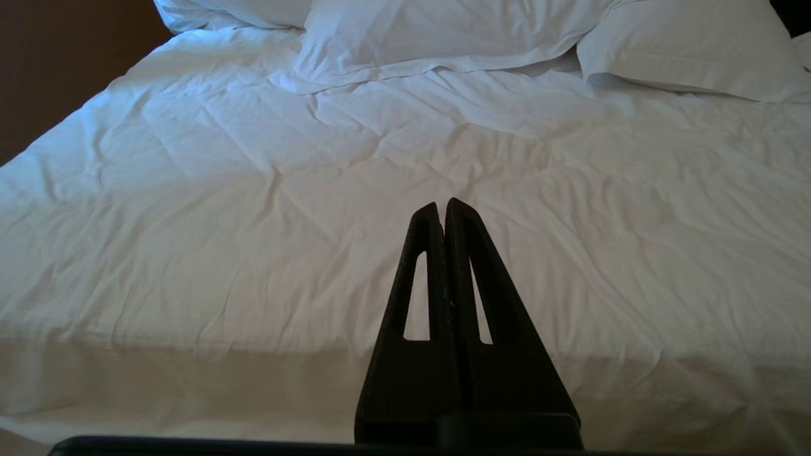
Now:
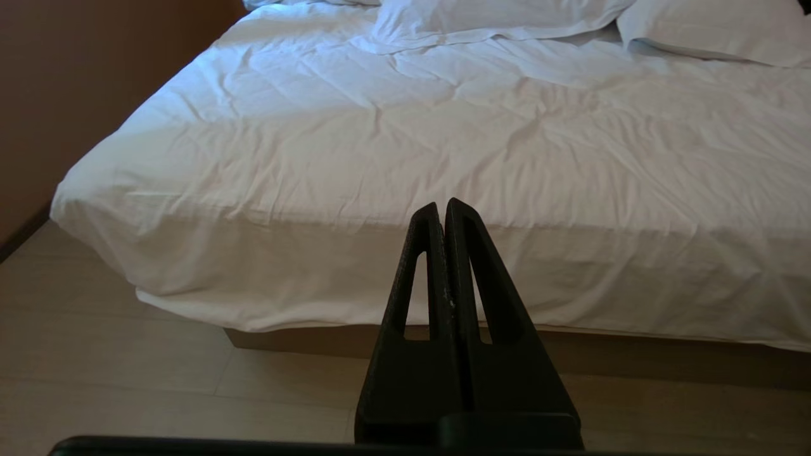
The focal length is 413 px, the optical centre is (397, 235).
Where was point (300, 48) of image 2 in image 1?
[208, 88]
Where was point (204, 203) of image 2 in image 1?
[27, 323]
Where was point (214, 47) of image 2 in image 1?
[108, 89]
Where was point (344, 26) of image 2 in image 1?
[267, 57]
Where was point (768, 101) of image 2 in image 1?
[751, 153]
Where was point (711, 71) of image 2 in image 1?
[685, 110]
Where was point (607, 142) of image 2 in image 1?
[552, 221]
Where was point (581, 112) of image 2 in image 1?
[525, 174]
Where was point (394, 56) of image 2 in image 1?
[316, 96]
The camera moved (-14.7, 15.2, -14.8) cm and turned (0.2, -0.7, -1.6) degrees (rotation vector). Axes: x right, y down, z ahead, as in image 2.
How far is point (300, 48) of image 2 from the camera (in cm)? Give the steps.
Match in image 1: (208, 88)
Lens distortion: small
Without the rotation = (208, 88) rotated by (-0.2, 0.7, 1.6) degrees = (218, 85)
Parallax in x = 218 - 300 = -82 px
Pixels from centre = 218 - 397 = -179 px
Depth = (focal length * move right - pixels from centre * move ahead) / parallax = (413 * (-14.7) - (-179) * (-14.8)) / (-82) = (-6071.1 - 2649.2) / (-82) = -8720.3 / (-82) = 106.3 cm
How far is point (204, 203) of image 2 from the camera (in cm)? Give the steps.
Match in image 1: (27, 323)
Lens distortion: small
Without the rotation = (27, 323) rotated by (-0.2, 0.7, 1.6) degrees = (33, 313)
Parallax in x = 33 - 204 = -171 px
Pixels from centre = 33 - 397 = -364 px
Depth = (focal length * move right - pixels from centre * move ahead) / parallax = (413 * (-14.7) - (-364) * (-14.8)) / (-171) = (-6071.1 - 5387.2) / (-171) = -11458.3 / (-171) = 67.0 cm
